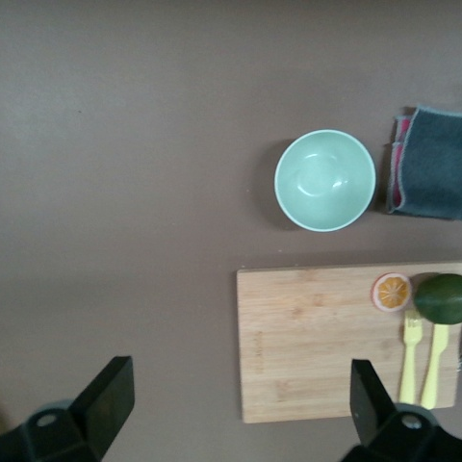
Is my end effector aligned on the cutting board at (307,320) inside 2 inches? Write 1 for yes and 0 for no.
0
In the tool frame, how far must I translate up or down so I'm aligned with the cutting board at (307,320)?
4.1 inches down
